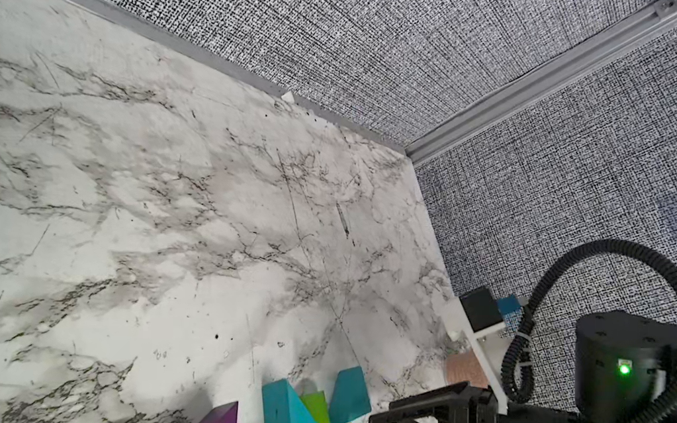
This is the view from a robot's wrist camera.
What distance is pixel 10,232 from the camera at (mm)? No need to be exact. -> 249 millimetres.
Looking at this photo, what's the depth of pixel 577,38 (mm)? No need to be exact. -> 707 millimetres.
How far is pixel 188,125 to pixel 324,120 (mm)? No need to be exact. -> 249 millimetres.
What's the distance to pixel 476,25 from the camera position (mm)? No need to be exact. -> 613 millimetres.
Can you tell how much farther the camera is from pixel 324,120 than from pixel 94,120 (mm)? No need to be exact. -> 293 millimetres.
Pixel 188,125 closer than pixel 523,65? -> Yes.
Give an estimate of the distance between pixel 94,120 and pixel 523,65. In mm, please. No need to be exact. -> 652 millimetres.
